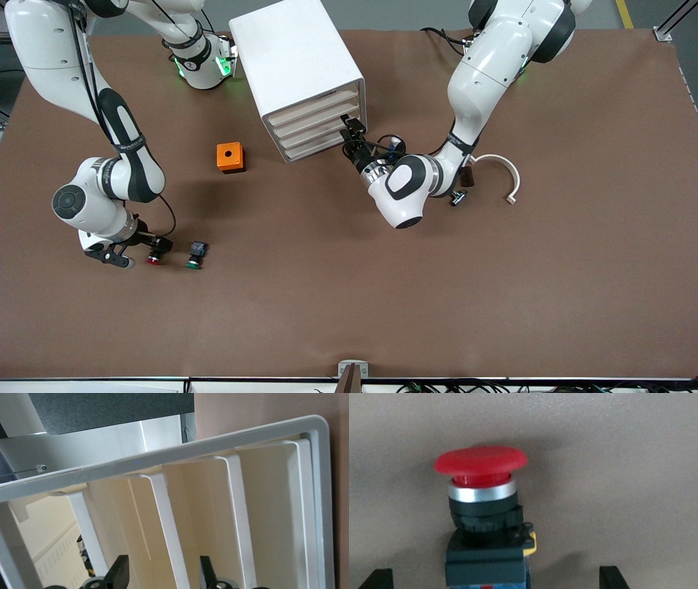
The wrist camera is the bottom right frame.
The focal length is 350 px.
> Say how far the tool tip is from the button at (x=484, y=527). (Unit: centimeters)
3.1 centimeters
